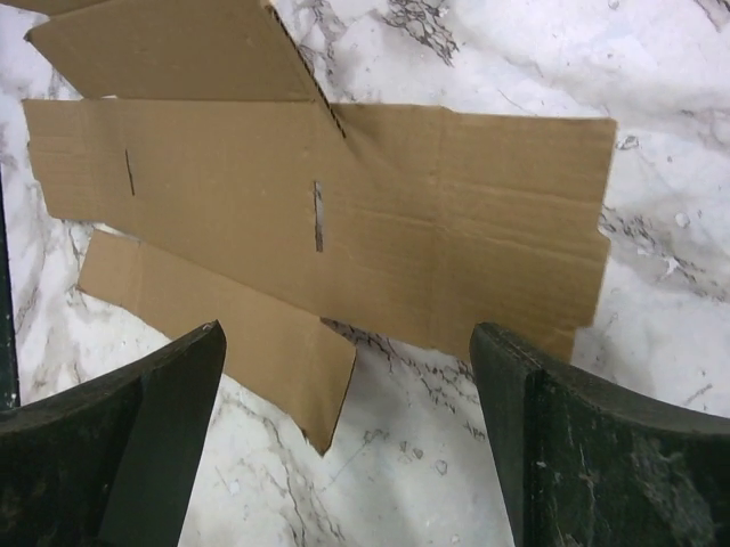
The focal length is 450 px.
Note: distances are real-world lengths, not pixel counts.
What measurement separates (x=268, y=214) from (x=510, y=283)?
113 millimetres

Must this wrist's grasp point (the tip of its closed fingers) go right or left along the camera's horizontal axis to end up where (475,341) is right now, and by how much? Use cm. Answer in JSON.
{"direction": "right", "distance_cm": 4.2}

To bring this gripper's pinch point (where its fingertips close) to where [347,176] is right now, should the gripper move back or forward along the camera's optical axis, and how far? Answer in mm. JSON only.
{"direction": "forward", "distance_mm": 23}

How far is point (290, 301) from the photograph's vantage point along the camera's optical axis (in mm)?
213

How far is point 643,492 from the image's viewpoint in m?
0.061

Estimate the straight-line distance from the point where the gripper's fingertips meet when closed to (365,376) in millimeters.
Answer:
80

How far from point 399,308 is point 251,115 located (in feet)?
0.346

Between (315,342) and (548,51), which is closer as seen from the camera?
(315,342)

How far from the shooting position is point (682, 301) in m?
0.176

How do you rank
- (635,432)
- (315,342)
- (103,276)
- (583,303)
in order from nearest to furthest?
(635,432) < (583,303) < (315,342) < (103,276)

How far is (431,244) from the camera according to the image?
161 mm

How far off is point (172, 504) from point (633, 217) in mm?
198

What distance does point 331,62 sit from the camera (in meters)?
0.282

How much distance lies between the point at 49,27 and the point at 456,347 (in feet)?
0.881

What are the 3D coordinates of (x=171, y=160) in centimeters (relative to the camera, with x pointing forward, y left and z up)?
(24.4, 10.7, 6.3)

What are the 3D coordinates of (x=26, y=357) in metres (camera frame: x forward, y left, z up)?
(0.336, 0.258, -0.062)

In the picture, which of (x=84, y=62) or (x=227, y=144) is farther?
(x=84, y=62)

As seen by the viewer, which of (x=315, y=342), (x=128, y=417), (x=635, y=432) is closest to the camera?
(x=635, y=432)

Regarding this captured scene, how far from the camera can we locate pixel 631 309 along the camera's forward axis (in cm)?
18.2

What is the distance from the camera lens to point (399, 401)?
21.2cm

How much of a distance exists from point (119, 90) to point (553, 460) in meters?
0.284

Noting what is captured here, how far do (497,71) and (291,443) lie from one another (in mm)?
221

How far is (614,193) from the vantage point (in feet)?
0.642

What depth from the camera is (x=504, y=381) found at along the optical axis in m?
0.118

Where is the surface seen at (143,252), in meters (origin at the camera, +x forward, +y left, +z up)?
(0.291, 0.146, 0.015)

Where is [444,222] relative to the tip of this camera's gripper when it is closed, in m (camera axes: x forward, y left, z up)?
(0.006, -0.033, 0.036)
